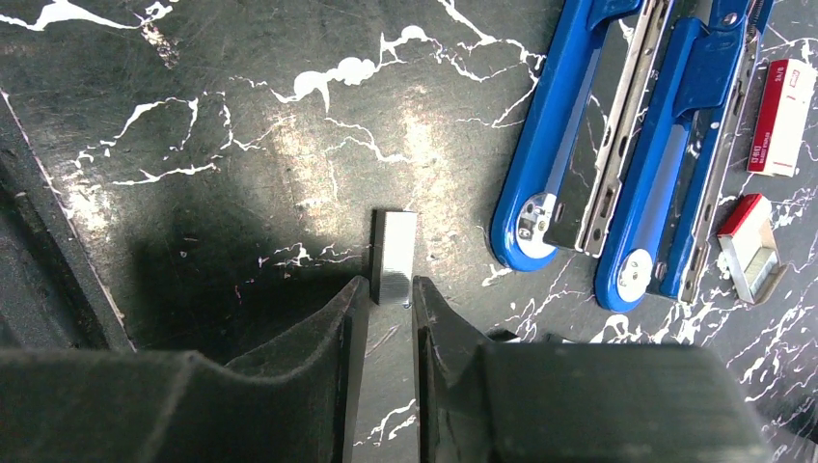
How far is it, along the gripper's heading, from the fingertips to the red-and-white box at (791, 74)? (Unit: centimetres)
15.3

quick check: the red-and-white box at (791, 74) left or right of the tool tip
right

